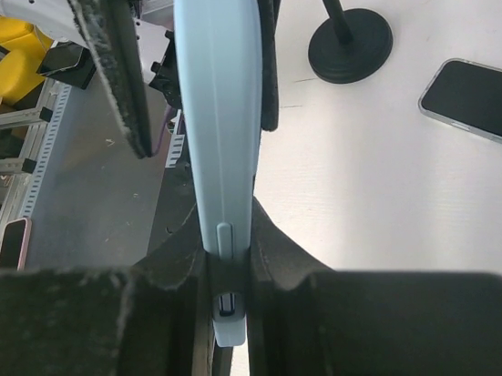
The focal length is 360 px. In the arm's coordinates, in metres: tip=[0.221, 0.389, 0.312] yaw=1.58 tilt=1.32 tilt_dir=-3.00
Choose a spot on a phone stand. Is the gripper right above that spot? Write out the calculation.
Phone stand: at (352, 44)
Where the gripper would land: (229, 204)
Offset right in the image ≈ 0.035 m
Offset up in the image ≈ 0.291 m
Image right, in the arm's axes = (cos(yaw), sin(yaw)) = (cos(1.58), sin(1.58)) = (-0.009, 1.000)
Image up, in the arm's axes = (-sin(yaw), cos(yaw)) = (-1.000, -0.009)
Move = offset right × image right + offset up × image up = 0.035 × (-0.009, 1.000) + 0.291 × (-1.000, -0.009) = (-0.291, 0.032) m
Goal = tip + move = (0.221, 0.389) + (-0.291, 0.032) = (-0.070, 0.421) m
Length of the move = √((-0.291)² + 0.032²) = 0.293 m
Lined up (within 0.02 m)? 0.293 ≥ 0.02, so no
